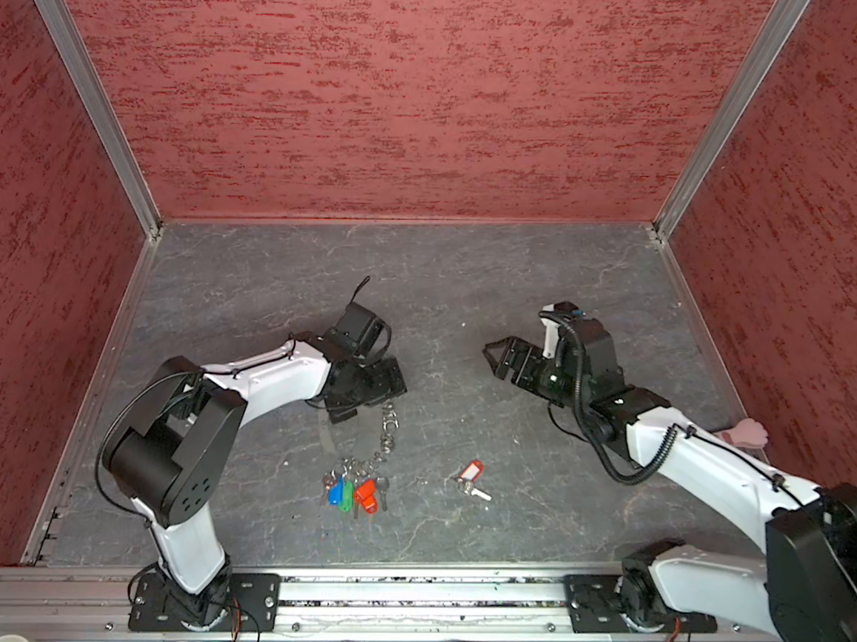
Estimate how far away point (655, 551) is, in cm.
67.1
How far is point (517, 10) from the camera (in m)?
0.890
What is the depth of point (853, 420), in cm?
77.0
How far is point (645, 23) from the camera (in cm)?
91.5
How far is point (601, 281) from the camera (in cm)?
114.2
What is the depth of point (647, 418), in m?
0.609
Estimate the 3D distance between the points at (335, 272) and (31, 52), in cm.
64.8
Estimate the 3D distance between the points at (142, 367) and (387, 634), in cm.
61.5
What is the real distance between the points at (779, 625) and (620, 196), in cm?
89.9
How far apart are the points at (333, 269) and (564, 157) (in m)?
0.543
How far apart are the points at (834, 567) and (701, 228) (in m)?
0.870
